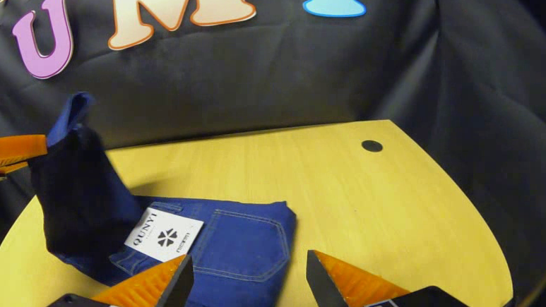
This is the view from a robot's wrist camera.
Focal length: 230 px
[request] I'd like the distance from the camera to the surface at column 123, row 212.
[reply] 30.8 cm
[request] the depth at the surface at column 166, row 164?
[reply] 54.1 cm
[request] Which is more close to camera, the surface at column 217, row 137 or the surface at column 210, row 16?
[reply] the surface at column 210, row 16
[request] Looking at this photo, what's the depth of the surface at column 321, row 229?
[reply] 34.2 cm
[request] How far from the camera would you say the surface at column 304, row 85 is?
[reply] 58.4 cm
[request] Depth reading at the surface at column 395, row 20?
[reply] 46.9 cm
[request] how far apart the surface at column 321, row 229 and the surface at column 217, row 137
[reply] 43.3 cm
